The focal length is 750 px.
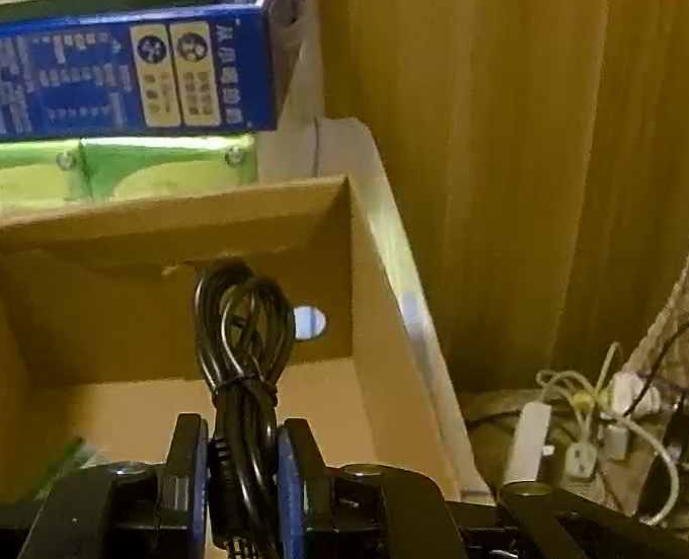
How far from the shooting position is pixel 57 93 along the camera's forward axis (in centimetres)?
49.2

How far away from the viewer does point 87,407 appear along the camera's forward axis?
0.431 metres

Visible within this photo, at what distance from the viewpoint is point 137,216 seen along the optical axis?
0.382m

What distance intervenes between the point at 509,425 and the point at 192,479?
2.443 feet

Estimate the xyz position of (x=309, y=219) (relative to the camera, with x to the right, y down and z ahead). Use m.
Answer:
(-0.018, -0.032, 0.398)

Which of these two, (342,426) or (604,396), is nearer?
(342,426)

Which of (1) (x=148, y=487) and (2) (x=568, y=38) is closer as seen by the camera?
(1) (x=148, y=487)

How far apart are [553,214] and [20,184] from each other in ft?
1.887

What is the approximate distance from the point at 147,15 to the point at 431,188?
0.410 metres

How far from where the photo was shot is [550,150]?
794mm

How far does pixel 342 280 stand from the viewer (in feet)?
1.405

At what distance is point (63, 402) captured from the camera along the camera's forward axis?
434mm

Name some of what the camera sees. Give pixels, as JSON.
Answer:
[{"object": "coiled black audio cable", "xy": [243, 354]}]

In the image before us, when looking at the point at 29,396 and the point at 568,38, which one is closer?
the point at 29,396

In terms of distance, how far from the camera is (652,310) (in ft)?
3.145

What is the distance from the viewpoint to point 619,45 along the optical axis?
73.3 cm

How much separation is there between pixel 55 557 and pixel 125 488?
2.3cm

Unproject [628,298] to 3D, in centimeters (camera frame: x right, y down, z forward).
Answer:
(37.2, 2.6, 94.4)
